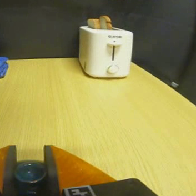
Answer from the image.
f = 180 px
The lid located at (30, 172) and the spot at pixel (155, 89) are 45.0 centimeters apart.
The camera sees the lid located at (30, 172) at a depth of 10.5 centimeters.
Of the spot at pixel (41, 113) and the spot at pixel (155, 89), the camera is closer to the spot at pixel (41, 113).
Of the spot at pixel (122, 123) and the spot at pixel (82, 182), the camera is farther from the spot at pixel (122, 123).
